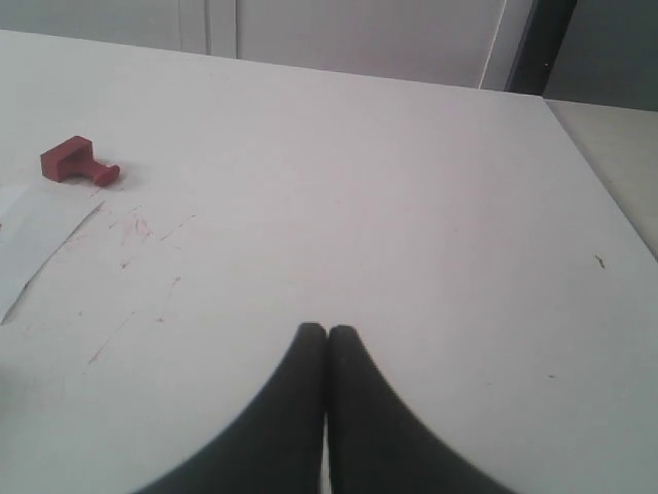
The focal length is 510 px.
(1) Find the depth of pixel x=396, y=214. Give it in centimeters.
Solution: 41.6
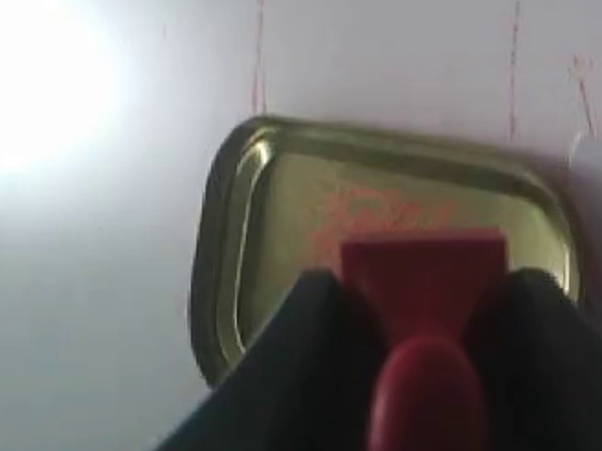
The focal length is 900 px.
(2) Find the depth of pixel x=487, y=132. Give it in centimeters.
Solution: 21.9
